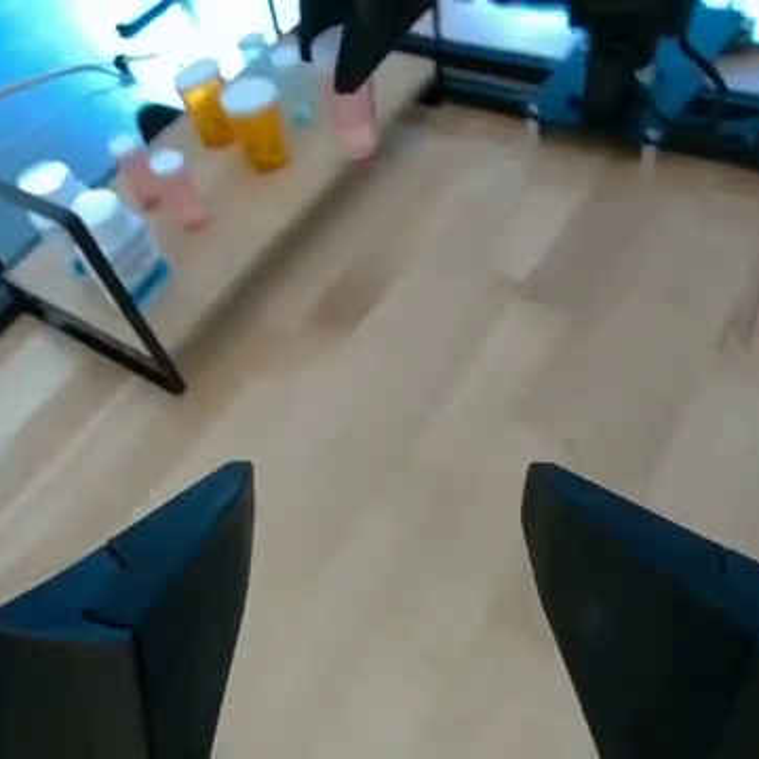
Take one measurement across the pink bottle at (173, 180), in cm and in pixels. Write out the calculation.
Physical size: about 6.9 cm
Edge pixels: (160, 150), (195, 229)
Apparent size = sqrt((195 - 160)^2 + (229 - 150)^2) = 86 px
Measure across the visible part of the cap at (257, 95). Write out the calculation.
Physical size: about 4.7 cm
Edge pixels: (222, 95), (277, 95)
Apparent size = 277 - 222 = 55 px
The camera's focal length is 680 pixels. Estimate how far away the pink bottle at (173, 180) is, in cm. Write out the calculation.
Depth = focal length * physical size / apparent size = 680 * 6.9 / 86 = 54.6 cm
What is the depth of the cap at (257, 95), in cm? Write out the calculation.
Depth = focal length * physical size / apparent size = 680 * 4.7 / 55 = 58.1 cm
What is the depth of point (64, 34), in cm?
276.7
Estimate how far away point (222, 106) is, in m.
0.563
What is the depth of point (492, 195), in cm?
59.5
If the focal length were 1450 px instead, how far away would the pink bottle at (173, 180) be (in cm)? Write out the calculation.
Depth = focal length * physical size / apparent size = 1450 * 6.9 / 86 = 116.3 cm
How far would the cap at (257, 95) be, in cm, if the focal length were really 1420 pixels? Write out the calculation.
Depth = focal length * physical size / apparent size = 1420 * 4.7 / 55 = 121.3 cm
